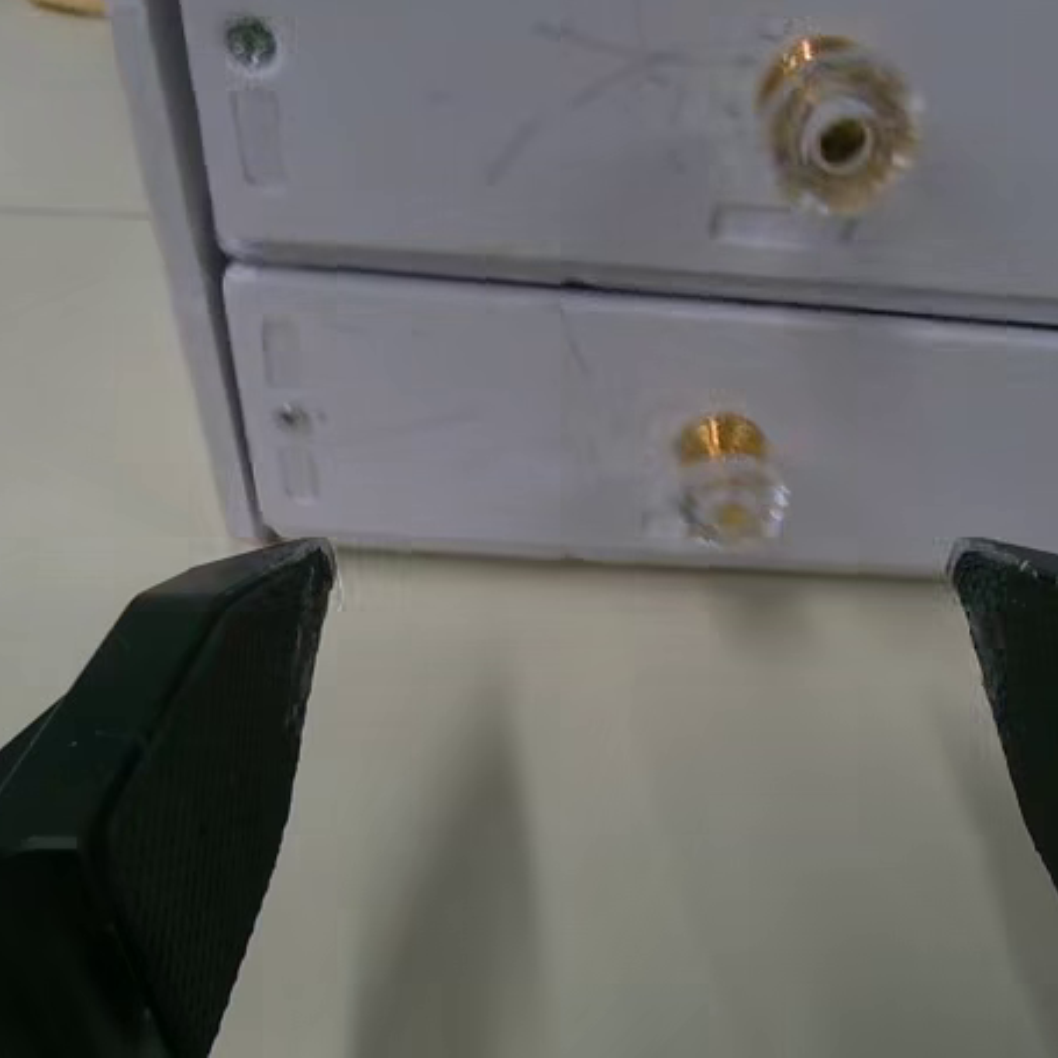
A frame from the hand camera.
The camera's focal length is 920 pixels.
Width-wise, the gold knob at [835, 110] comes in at 18 millimetres.
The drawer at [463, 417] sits 146 millimetres from the camera.
